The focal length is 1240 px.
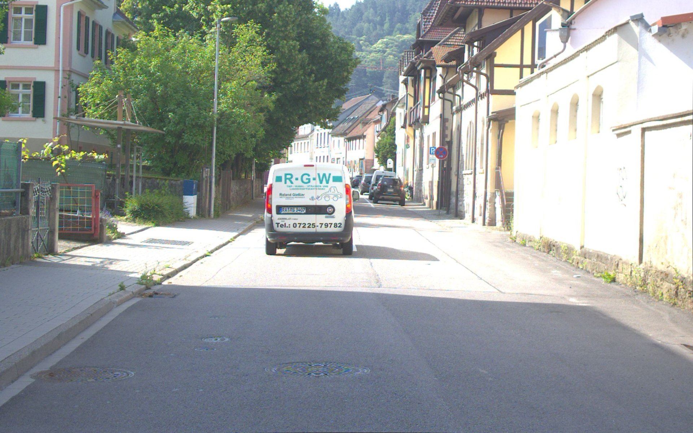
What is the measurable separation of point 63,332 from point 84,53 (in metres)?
43.6

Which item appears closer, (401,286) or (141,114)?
(401,286)

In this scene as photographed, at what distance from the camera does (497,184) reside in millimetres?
43103

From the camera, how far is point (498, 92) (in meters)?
42.2

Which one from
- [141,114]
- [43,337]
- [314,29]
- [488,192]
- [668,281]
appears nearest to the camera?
[43,337]

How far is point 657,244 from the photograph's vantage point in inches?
692

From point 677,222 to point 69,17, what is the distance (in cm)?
4051

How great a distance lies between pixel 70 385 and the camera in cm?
919

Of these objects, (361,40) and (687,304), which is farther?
(361,40)

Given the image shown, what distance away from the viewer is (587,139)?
24.2 m

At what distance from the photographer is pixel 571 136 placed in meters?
25.3

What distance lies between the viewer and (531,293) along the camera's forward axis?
1769 centimetres

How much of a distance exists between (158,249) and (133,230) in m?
6.22

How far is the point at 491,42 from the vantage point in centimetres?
4624

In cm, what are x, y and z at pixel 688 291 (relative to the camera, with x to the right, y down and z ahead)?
(432, 99, 1550)

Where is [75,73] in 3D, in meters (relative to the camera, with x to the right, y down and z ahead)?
(-11.45, -5.90, 52.82)

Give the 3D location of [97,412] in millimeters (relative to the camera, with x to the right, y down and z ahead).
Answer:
(-1620, 1307, 8121)

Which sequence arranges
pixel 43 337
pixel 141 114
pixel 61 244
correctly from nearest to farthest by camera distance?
pixel 43 337, pixel 61 244, pixel 141 114

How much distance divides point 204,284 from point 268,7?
120 ft

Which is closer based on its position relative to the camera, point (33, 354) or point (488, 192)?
point (33, 354)

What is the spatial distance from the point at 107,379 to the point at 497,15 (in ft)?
126

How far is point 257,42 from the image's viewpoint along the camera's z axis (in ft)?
166

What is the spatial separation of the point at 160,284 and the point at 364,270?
15.5 ft
